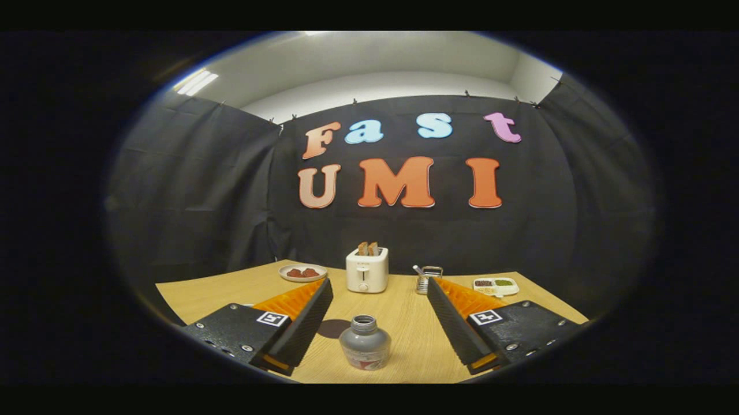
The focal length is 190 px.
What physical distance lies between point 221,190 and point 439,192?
119.4cm

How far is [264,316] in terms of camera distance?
68 millimetres

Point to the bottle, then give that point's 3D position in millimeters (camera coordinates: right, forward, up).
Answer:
(365, 342), at (-13, 198, -197)

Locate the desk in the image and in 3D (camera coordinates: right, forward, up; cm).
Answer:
[404, 323], at (7.7, 41.4, -32.4)

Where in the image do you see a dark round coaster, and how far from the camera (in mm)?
(333, 328), 384 mm

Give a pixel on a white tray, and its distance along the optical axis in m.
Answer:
[495,285], 0.533 m

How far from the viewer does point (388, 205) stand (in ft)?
3.105

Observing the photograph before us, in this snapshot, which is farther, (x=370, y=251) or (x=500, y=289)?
(x=370, y=251)

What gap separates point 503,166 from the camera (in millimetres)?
757

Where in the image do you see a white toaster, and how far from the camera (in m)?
(366, 270), 0.606 m

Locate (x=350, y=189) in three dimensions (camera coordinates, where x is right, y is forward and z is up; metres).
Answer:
(-0.132, 1.010, 0.161)

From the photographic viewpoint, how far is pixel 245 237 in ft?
3.120

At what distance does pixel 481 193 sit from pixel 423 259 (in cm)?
46.6

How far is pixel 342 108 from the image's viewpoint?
1.022 metres

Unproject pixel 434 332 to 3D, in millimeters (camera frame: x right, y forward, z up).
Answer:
(139, 343, -316)

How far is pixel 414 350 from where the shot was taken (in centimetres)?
28.5

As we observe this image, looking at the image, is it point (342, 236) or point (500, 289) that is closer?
point (500, 289)

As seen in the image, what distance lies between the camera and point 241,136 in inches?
35.35

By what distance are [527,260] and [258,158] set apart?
5.795ft

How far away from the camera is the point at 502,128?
75.0 cm

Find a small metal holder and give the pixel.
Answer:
(426,274)

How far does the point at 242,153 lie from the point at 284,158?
1.011 ft

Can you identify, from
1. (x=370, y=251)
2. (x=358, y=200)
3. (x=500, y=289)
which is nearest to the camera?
(x=500, y=289)
